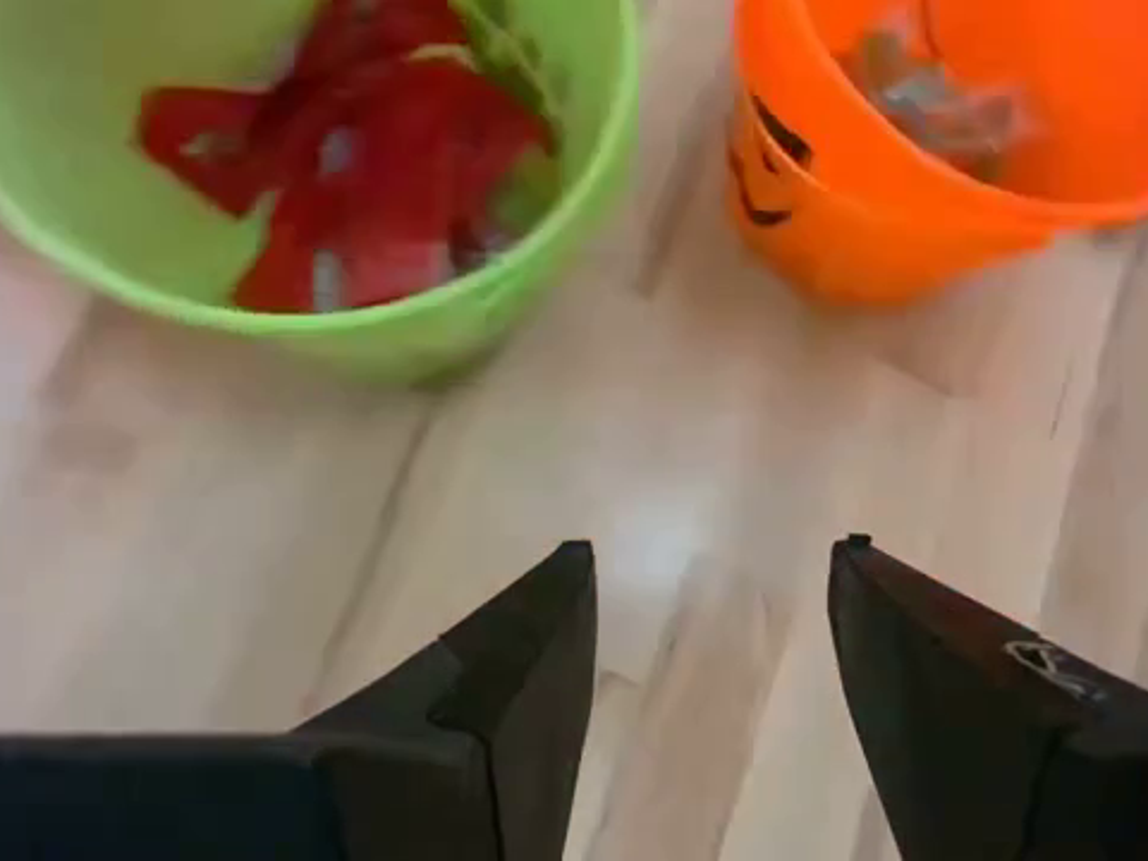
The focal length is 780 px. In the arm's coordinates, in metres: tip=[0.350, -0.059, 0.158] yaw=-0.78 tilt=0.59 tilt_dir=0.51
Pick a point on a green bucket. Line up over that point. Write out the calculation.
Green bucket: at (34, 68)
Going straight down, the gripper lands at: (592, 592)
Offset right in the image ~ -0.140 m
Offset up in the image ~ 0.116 m
Image right, in the arm's axes = (cos(yaw), sin(yaw)) = (cos(-0.78), sin(-0.78)) = (0.711, -0.703)
Image up, in the arm's axes = (-sin(yaw), cos(yaw)) = (0.703, 0.711)
Move = offset right * image right + offset up * image up = -0.140 * (0.711, -0.703) + 0.116 * (0.703, 0.711) = (-0.018, 0.181) m
Goal = tip + move = (0.350, -0.059) + (-0.018, 0.181) = (0.332, 0.122) m
Distance to move = sqrt((-0.018)**2 + 0.181**2) = 0.182 m
Lined up already (within 0.02 m)? 0.182 >= 0.02, so no
